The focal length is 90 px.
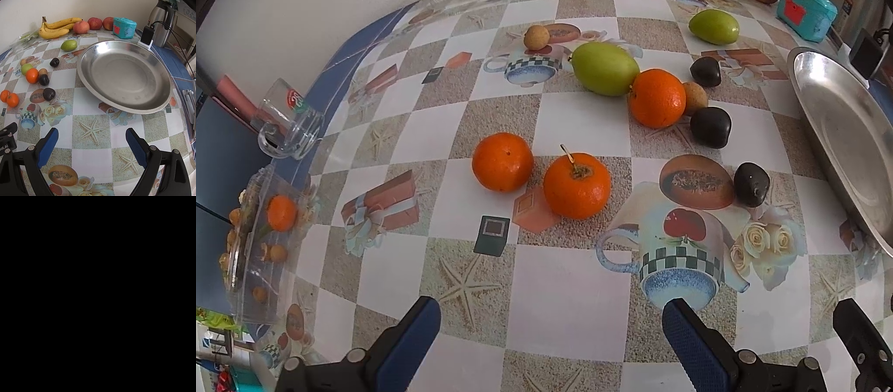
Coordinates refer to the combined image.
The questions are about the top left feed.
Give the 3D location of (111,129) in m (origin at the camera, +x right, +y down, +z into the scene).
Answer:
(0.023, 0.054, 0.152)

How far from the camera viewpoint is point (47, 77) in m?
0.182

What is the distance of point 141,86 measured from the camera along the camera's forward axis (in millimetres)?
199

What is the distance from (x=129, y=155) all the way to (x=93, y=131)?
0.076m

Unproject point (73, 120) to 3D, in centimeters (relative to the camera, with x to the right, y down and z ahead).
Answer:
(-4.4, 4.0, 15.8)

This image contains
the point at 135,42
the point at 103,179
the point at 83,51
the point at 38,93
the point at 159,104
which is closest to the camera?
the point at 103,179

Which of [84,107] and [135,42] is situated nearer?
[84,107]

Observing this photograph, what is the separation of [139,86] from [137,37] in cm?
32.1

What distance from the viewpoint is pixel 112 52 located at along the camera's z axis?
252mm

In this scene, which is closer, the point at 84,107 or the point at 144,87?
the point at 84,107

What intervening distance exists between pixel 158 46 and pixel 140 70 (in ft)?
0.929

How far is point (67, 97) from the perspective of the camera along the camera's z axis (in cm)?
18.0

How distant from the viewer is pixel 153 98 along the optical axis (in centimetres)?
18.2

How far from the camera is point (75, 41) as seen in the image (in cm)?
24.2

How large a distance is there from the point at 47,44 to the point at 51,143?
1.221ft

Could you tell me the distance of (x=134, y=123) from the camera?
15.8 cm

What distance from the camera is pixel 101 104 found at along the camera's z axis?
175mm
